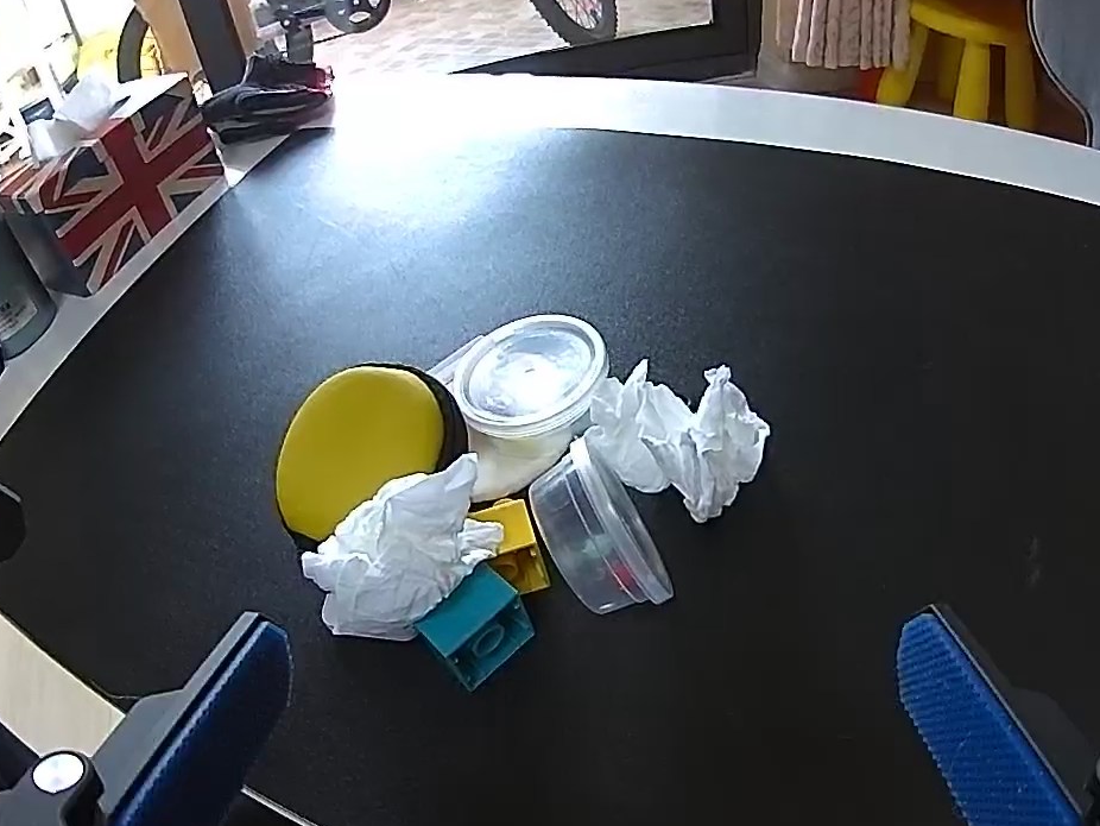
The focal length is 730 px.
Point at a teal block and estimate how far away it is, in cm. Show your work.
Position in the image: (481, 622)
Opposite edges: (441, 658), (517, 591)
Size in the image = sqrt((517 - 441)**2 + (658 - 591)**2) = 101 px
True size ~ 3.2 cm
Depth = focal length * true size / size in the image = 730 * 3.2 / 101 = 23.1 cm
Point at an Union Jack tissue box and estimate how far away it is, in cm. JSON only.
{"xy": [112, 193], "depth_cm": 43.2}
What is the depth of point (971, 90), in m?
1.13
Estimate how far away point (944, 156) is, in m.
0.43
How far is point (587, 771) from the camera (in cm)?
21.1
